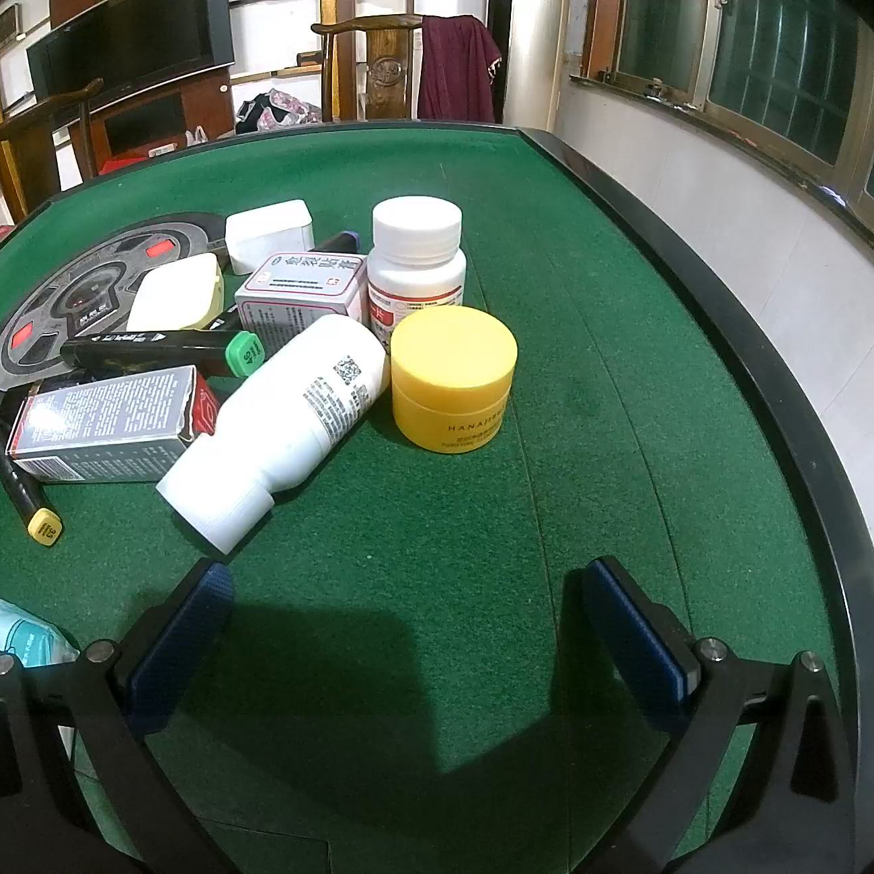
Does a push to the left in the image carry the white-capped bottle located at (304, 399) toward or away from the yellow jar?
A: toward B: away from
B
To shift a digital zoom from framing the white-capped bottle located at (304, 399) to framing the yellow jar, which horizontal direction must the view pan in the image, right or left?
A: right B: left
A
